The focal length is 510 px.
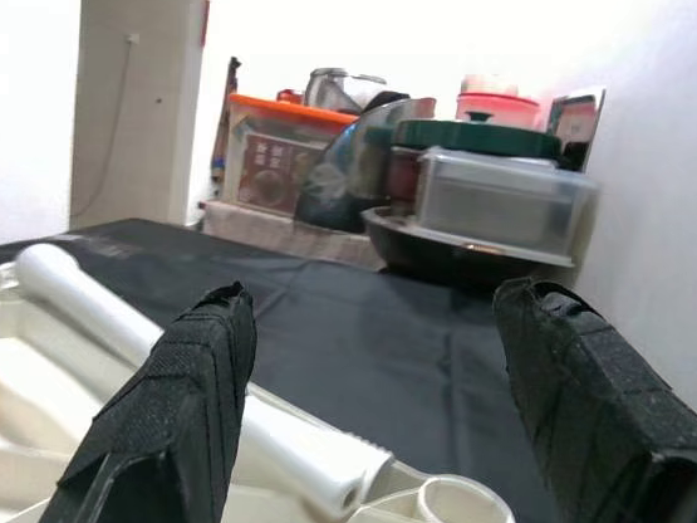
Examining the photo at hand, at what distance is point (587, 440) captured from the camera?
71 millimetres

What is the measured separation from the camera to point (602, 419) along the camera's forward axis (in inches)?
2.69

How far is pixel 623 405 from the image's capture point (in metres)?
0.066

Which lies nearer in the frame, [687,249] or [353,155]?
[687,249]

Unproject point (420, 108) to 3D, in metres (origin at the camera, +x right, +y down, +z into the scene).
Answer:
(0.177, -0.384, 1.260)

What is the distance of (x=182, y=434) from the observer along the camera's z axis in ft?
0.203

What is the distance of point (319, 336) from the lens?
56.1 centimetres

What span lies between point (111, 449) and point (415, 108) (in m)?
1.277

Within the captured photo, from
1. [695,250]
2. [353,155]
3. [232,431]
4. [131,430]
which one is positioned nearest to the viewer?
[131,430]

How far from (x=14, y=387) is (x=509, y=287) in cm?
36.0

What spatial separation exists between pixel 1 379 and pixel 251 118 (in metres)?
1.026

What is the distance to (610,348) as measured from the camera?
74 mm

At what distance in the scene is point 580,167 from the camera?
87.6 centimetres

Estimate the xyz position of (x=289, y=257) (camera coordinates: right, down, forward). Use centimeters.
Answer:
(-10.6, -0.7, 87.6)

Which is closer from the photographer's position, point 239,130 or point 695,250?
point 695,250

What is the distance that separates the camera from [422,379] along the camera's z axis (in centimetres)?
50.9

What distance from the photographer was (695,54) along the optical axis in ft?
1.999

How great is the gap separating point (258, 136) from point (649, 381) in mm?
1269

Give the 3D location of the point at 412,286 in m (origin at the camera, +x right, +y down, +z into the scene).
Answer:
(0.106, 0.042, 0.854)

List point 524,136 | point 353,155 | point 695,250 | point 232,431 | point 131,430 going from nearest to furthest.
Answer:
point 131,430 → point 232,431 → point 695,250 → point 524,136 → point 353,155

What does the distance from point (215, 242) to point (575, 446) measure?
86.0 cm

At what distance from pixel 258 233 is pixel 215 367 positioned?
122.4 cm
